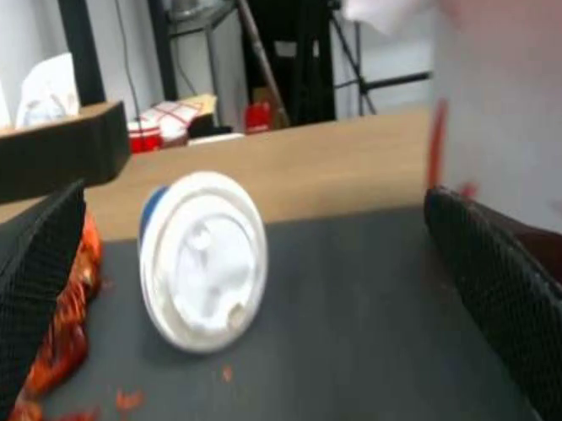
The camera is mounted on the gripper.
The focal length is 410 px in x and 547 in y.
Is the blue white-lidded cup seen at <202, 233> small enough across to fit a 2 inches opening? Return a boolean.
false

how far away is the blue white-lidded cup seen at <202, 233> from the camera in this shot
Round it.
~28 centimeters

